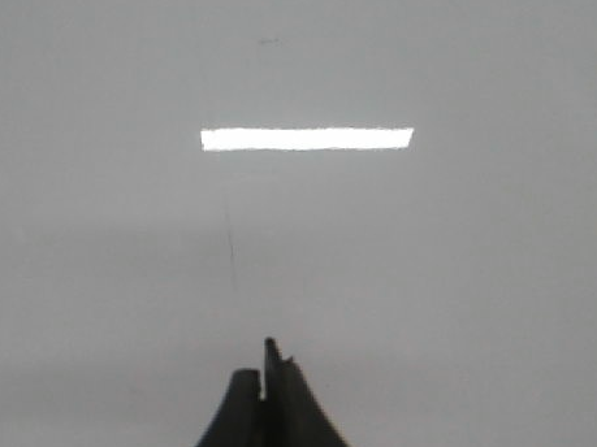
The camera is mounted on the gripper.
In this picture, how far from the camera is point 65,328?
[A] 19.3 cm [B] 31.0 cm [C] 49.6 cm
B
please estimate depth for point 220,105
[A] 15.6 cm [B] 7.9 cm [C] 30.7 cm
C
What distance is there between point 574,24 and point 48,294?
[A] 28.3 cm [B] 59.7 cm
A
